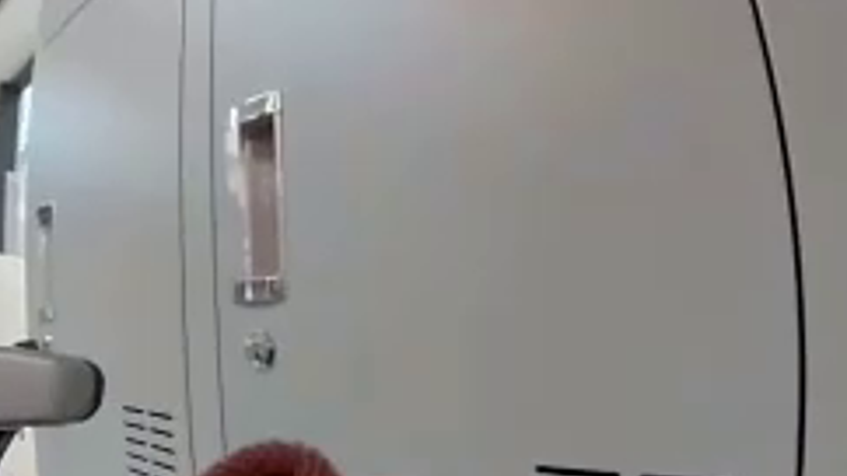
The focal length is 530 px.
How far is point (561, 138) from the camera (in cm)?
17.3
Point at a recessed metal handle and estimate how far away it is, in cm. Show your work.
Location: (257, 124)
Edges: (252, 96), (260, 306)
Apparent size = sqrt((260 - 252)^2 + (306 - 96)^2) = 210 px
Physical size ≈ 11.2 cm
Distance from the camera = focal length * physical size / apparent size = 530 * 11.2 / 210 = 28.3 cm
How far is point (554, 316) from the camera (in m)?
0.175
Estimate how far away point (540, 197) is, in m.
0.178
